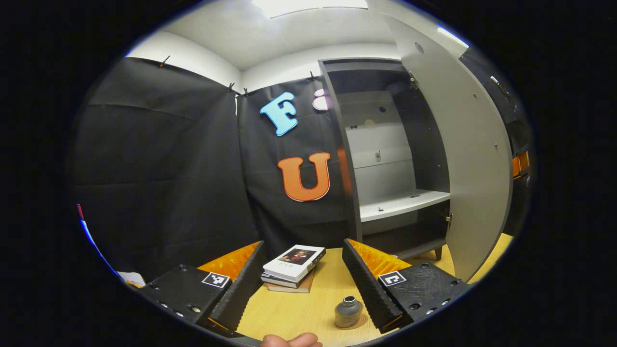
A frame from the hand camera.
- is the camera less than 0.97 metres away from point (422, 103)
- yes
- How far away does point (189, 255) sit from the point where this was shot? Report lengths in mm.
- 481 millimetres
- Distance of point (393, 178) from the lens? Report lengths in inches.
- 24.3 inches
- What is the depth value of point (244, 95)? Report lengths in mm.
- 1006 millimetres
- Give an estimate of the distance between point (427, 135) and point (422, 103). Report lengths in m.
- 0.146 metres
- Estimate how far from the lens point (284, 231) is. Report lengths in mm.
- 863 millimetres
